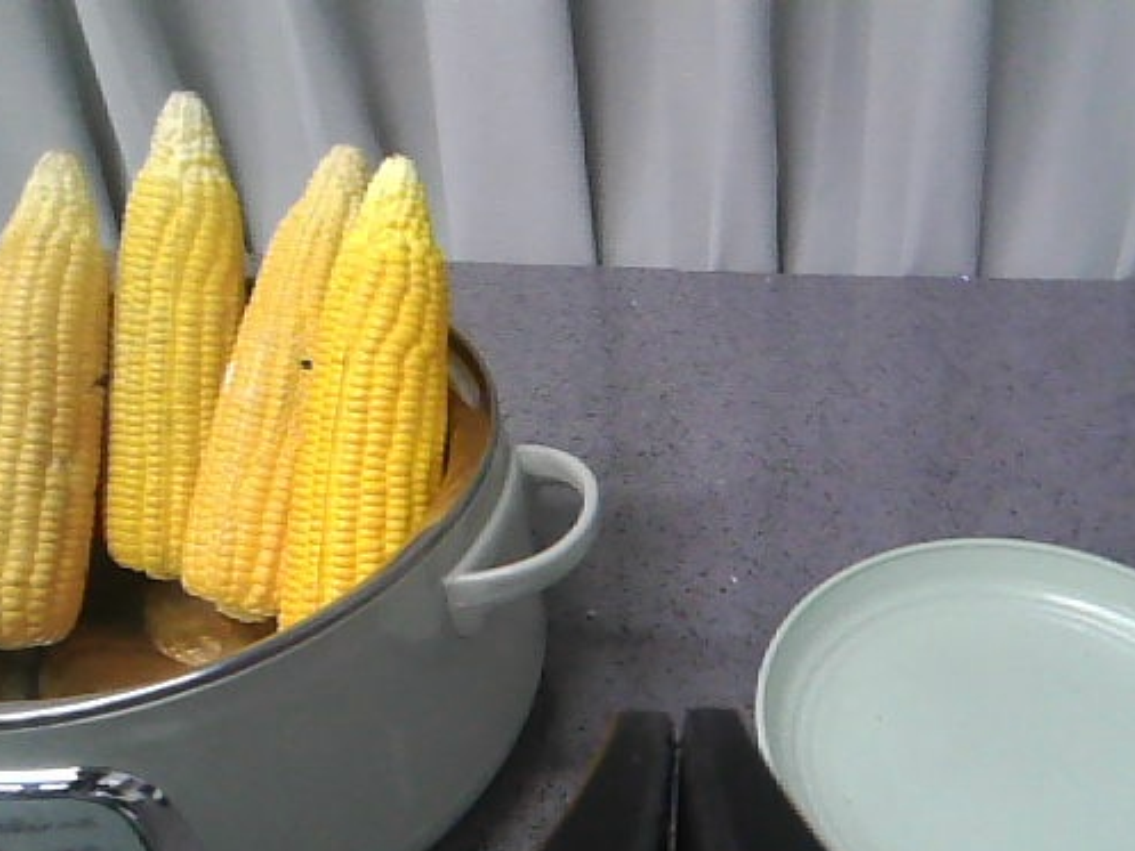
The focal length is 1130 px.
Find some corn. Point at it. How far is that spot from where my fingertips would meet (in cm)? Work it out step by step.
Where the fingertips would meet: at (678, 798), depth ≈ 12.0 cm
Corn: at (30, 382), depth ≈ 40.3 cm
Ahead = object depth - fingertip depth = 40.3 - 12.0 = 28.3 cm
Right of the fingertips ≈ -22.8 cm
Down from the fingertips ≈ -7.8 cm
Straight-line distance = √(ahead² + right² + down²) = √(28.3² + (-22.8)² + (-7.8)²) = 37.2 cm
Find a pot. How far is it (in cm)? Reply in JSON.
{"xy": [179, 820], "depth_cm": 31.4}
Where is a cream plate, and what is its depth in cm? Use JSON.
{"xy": [1060, 774], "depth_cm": 42.3}
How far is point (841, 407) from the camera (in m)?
0.636
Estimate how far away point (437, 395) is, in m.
0.392
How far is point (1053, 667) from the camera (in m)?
0.463
